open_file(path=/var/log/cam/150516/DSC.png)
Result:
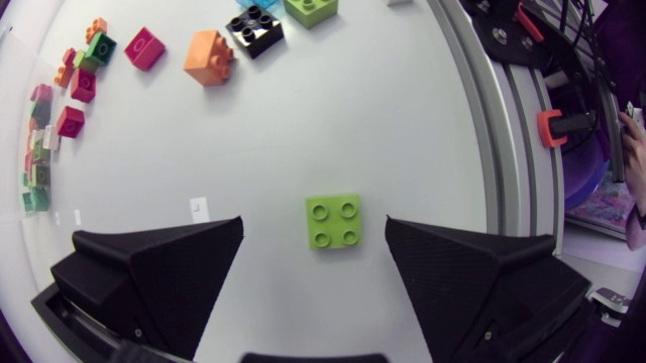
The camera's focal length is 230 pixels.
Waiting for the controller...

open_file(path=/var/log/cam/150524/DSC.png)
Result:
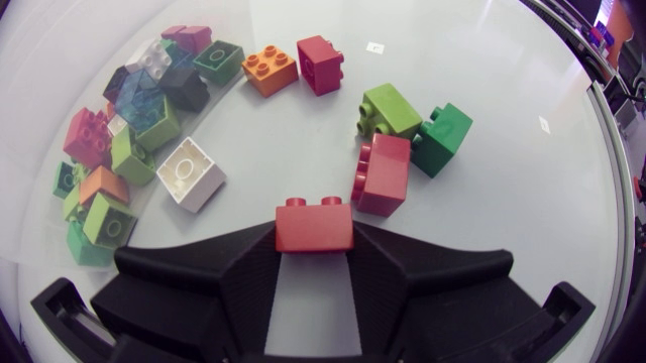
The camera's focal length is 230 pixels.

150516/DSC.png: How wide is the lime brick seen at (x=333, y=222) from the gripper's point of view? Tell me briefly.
3.1 cm wide.
